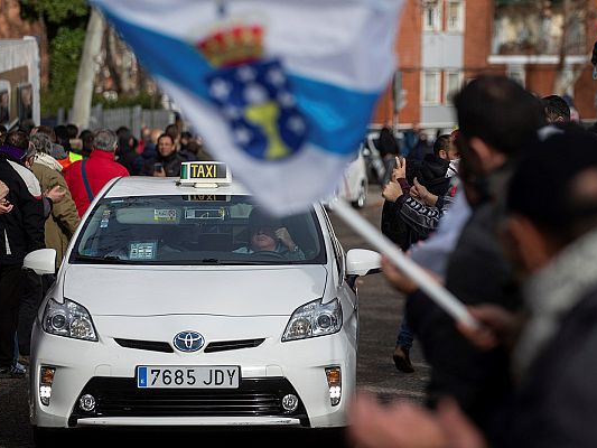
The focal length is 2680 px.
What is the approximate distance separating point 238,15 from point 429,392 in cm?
122

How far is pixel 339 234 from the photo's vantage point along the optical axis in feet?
141

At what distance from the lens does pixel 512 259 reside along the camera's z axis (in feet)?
17.3

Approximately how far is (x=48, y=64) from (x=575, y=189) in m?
73.5

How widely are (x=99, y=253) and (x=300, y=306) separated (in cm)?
164

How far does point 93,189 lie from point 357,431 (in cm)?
1731

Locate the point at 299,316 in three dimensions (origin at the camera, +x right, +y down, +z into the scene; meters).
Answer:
(0.01, 0.49, 14.15)

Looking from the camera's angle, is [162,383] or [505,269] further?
[162,383]

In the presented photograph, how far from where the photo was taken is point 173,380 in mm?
13614

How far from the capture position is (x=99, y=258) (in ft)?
50.1

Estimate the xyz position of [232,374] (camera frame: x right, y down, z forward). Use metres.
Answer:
(-0.34, 0.77, 13.66)

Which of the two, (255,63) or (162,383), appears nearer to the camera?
(255,63)

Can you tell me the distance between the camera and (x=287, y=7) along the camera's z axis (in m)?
5.91

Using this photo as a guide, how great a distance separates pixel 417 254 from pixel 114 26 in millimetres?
1341

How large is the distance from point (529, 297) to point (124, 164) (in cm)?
3032

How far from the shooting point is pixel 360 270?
15230 mm

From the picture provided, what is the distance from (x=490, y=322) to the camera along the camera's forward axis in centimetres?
581

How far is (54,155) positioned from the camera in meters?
24.8

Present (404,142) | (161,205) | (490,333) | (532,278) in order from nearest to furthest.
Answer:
(532,278) → (490,333) → (161,205) → (404,142)

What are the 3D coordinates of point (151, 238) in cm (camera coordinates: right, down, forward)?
(-85, 8, 1559)

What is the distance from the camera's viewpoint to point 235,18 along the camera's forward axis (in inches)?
230

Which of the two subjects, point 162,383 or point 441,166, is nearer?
point 162,383

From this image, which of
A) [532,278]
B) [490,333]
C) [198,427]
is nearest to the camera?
[532,278]
